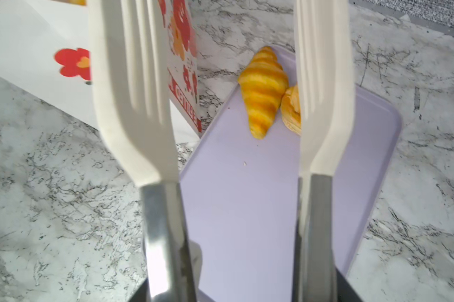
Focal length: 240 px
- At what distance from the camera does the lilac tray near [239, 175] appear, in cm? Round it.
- Approximately 37 cm.
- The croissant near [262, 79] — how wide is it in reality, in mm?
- Approximately 73 mm.
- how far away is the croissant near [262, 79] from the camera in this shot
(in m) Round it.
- Approximately 0.36 m.
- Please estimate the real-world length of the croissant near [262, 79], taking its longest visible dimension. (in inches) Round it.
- Approximately 4 in.
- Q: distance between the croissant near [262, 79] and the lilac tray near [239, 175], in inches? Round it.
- Approximately 6 in.
